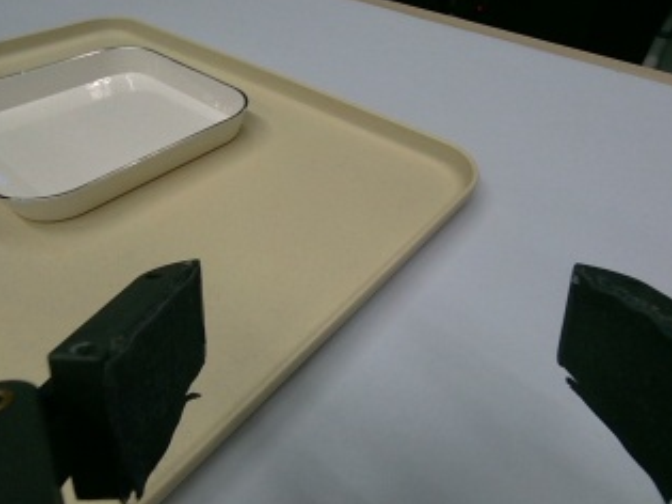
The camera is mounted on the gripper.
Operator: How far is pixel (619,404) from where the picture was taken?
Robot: ~8.1 cm
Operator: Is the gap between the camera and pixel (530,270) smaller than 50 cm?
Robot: yes
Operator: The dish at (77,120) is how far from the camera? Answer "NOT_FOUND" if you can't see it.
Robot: ~30.2 cm
